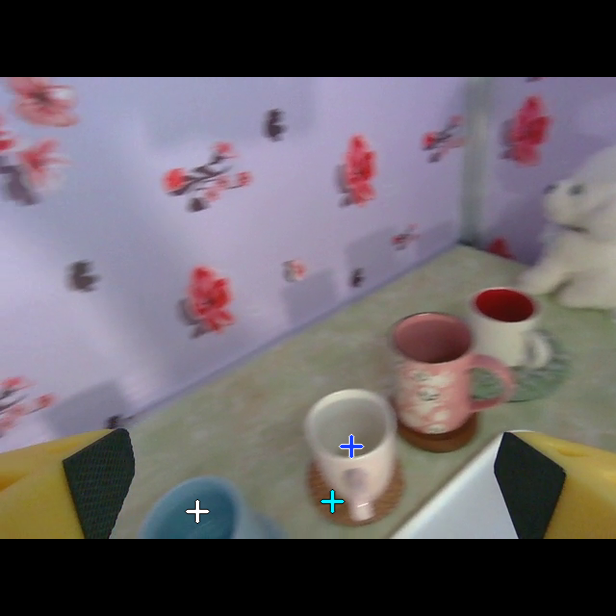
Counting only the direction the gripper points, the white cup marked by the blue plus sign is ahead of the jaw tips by 0.218m.
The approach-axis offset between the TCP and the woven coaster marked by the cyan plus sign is 0.181m.
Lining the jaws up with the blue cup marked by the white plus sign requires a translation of 0.108m left and 0.267m down.
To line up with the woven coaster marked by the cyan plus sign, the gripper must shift right.
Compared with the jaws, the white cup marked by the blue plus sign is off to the right.
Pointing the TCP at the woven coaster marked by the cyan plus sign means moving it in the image down.
